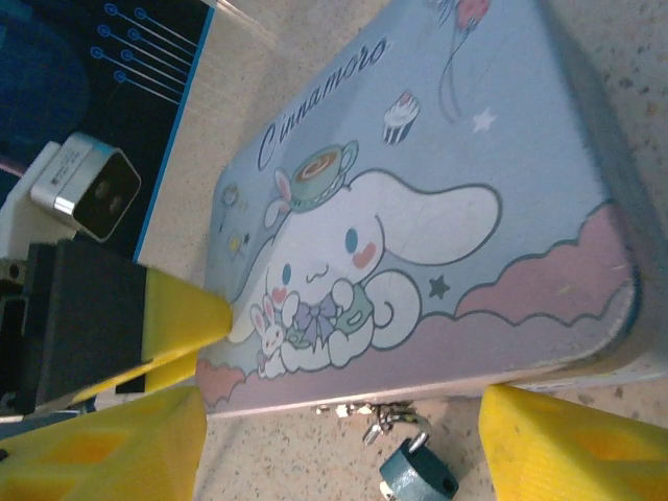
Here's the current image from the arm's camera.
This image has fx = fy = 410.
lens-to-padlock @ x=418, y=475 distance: 6 inches
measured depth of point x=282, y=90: 15 inches
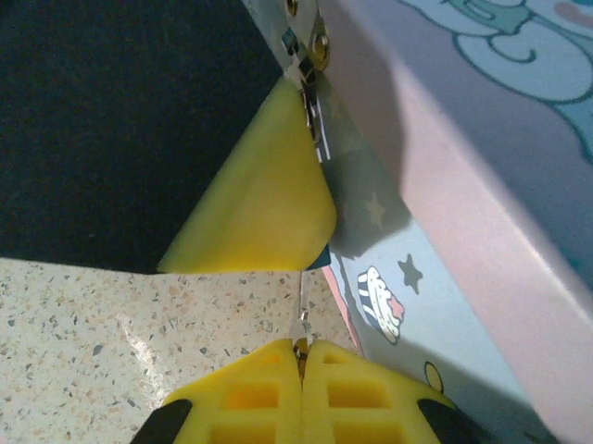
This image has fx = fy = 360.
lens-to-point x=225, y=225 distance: 2 inches
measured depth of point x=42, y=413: 6 inches
